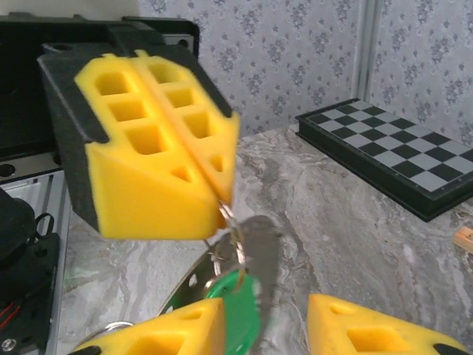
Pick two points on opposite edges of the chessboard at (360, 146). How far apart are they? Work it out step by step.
Real size ≈ 36.7 cm
Opposite edges: (296, 118), (472, 194)
Size in the image = √((472 − 296)² + (194 − 118)²) = 192 px
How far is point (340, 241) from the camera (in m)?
0.46
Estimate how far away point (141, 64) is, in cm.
10.7
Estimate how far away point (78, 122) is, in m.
0.09
